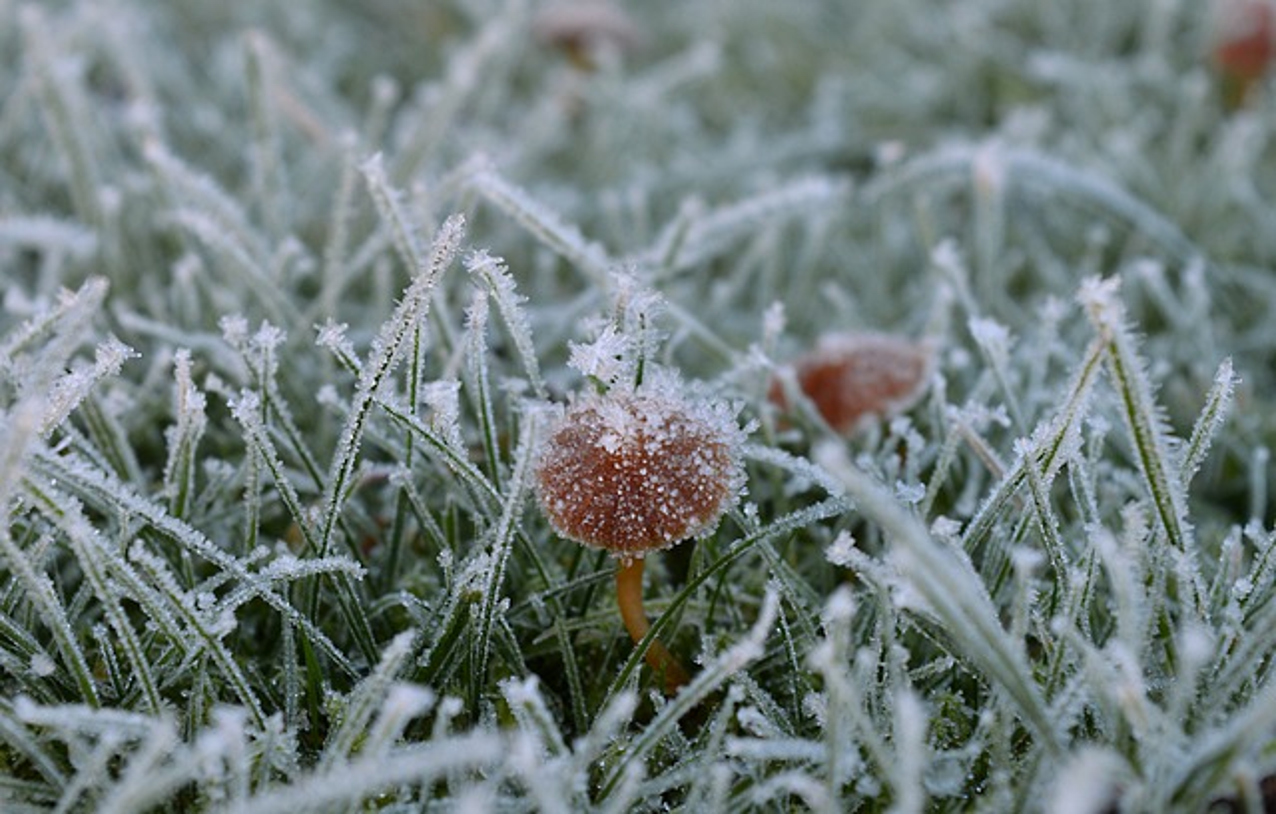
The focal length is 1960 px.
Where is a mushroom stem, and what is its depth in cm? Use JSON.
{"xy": [642, 625], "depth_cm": 19.9}
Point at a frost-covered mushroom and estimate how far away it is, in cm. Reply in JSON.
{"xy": [640, 483], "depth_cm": 18.5}
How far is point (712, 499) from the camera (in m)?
0.19
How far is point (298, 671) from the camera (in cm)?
19.7
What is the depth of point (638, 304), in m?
0.20
